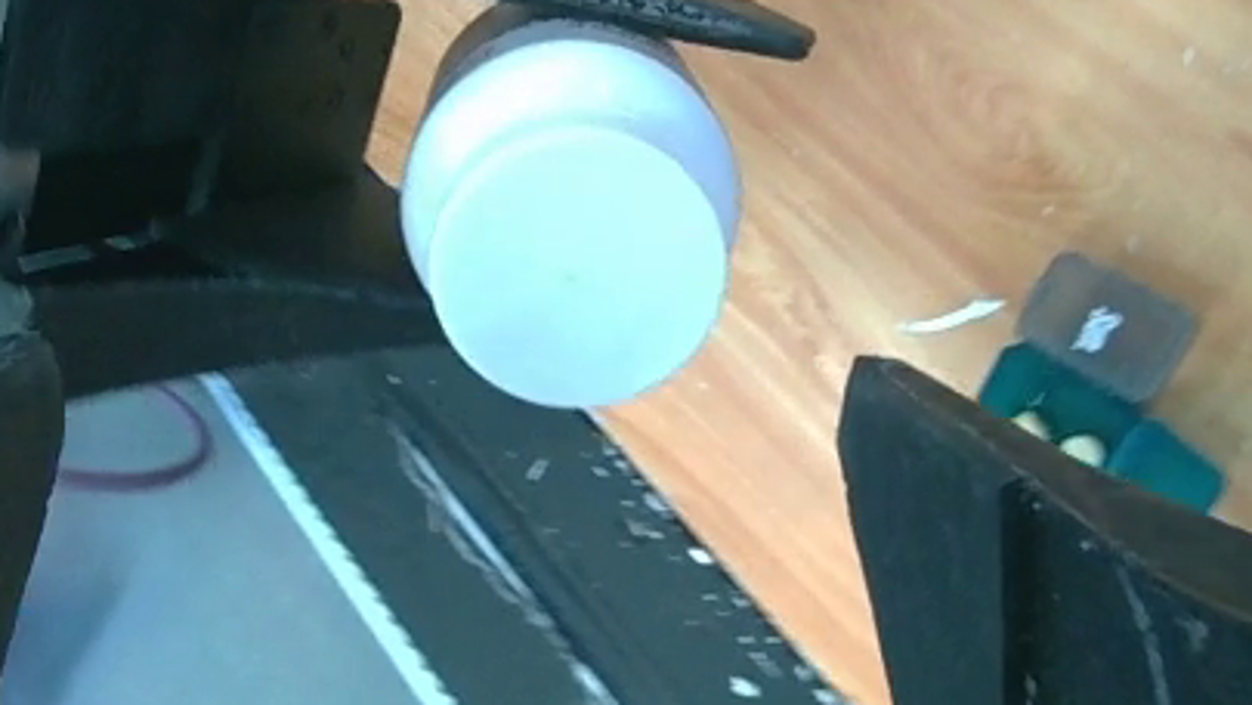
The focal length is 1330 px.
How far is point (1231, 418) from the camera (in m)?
0.351
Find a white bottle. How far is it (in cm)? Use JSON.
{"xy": [570, 180], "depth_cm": 16.9}
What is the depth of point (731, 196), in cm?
18.7
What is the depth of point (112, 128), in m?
0.205
